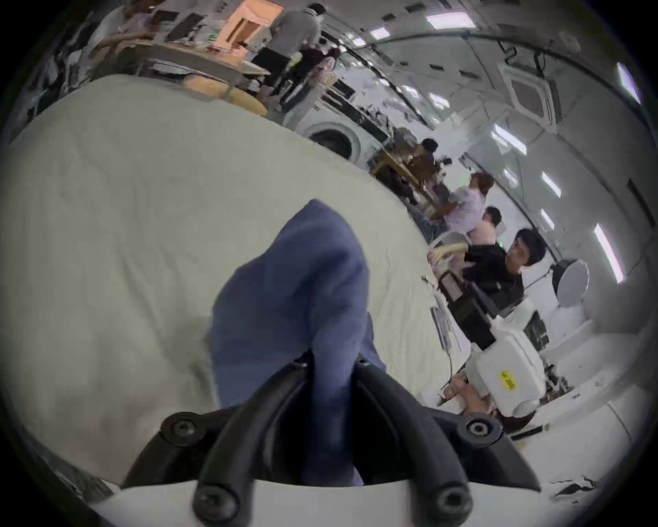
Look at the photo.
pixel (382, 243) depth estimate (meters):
0.644
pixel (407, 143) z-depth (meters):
1.500
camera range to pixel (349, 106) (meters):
0.952
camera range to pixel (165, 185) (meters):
0.240
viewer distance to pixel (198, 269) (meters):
0.226
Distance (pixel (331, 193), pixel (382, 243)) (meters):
0.237
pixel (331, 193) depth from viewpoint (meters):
0.610
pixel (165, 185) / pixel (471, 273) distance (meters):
1.473
